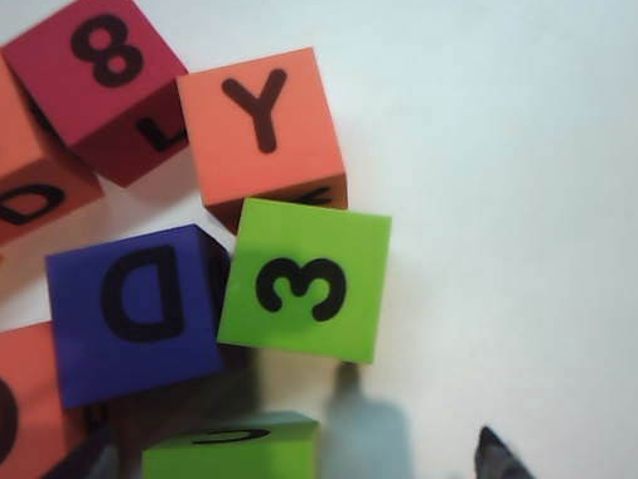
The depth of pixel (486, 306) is 9.2 inches.
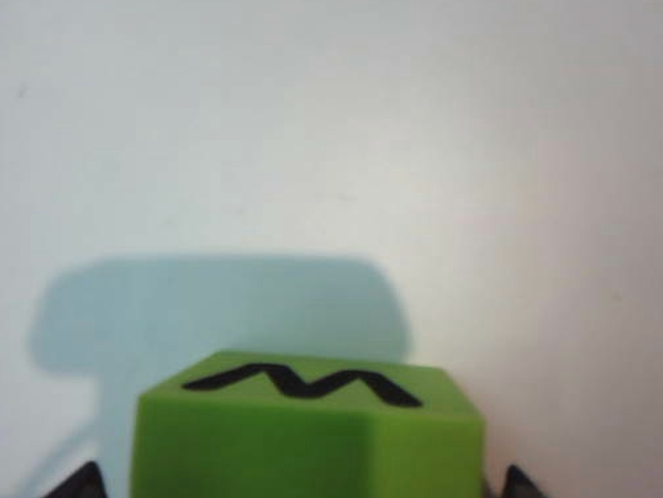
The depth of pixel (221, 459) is 3.4 inches.
